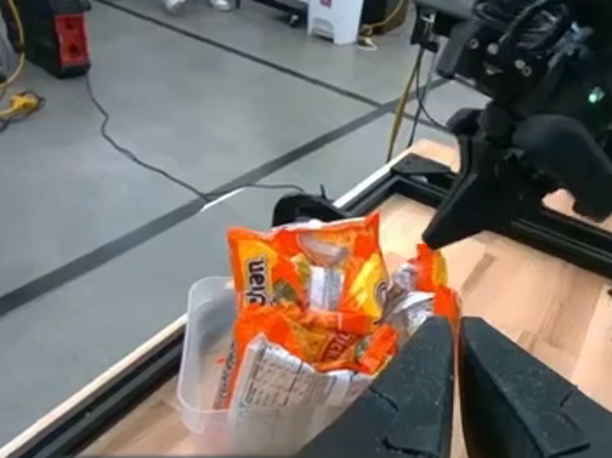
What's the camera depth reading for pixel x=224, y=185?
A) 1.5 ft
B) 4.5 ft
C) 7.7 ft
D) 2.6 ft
C
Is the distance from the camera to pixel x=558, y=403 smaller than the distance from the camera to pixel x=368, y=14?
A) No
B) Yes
B
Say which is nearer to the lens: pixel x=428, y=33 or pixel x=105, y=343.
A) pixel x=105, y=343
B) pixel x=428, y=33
B
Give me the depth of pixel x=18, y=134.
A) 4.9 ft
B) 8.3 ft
B
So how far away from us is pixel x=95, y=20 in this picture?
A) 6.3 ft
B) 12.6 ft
B
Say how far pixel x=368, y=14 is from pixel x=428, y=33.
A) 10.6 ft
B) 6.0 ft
A
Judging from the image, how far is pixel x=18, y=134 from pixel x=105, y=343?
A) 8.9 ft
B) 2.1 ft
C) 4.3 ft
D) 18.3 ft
C
